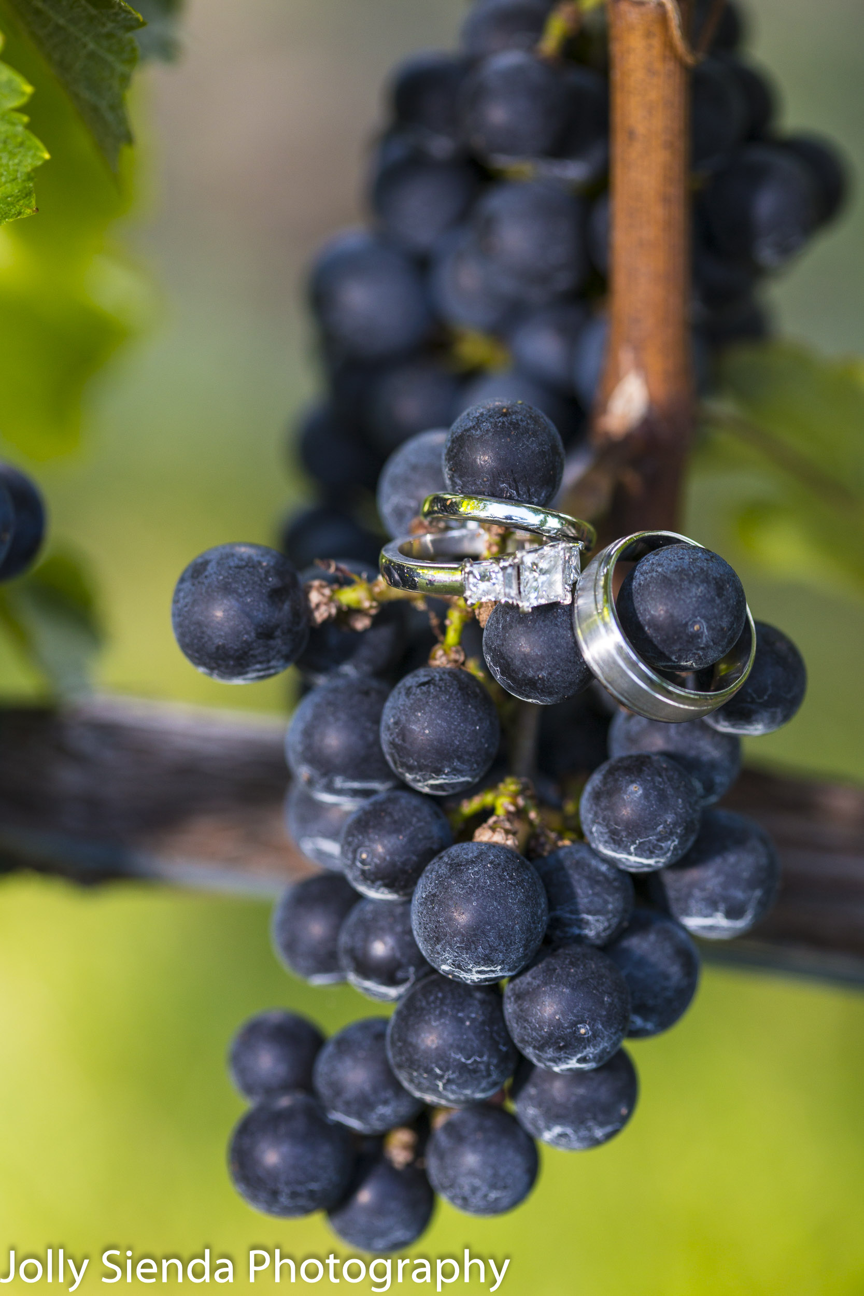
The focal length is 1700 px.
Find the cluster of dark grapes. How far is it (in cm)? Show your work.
Pixel: (478, 861)
Endpoints: (407, 1243), (543, 413)
Apparent size = √((543 - 407)² + (1243 - 413)²) = 841 px
Physical size ≈ 9.8 cm
Depth = focal length · physical size / apparent size = 1700 · 9.8 / 841 = 19.8 cm
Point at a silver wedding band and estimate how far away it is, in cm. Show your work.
Pixel: (626, 657)
Endpoints: (585, 568), (707, 714)
Apparent size = √((707 - 585)² + (714 - 568)²) = 190 px
Physical size ≈ 2.0 cm
Depth = focal length · physical size / apparent size = 1700 · 2.0 / 190 = 17.9 cm
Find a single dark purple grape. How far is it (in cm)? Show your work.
Pixel: (240, 613)
Endpoints: (215, 548), (266, 678)
Apparent size = √((266 - 215)² + (678 - 548)²) = 140 px
Physical size ≈ 1.6 cm
Depth = focal length · physical size / apparent size = 1700 · 1.6 / 140 = 19.4 cm
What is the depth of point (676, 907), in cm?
20.7
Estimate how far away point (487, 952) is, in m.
0.183
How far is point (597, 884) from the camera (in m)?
0.194
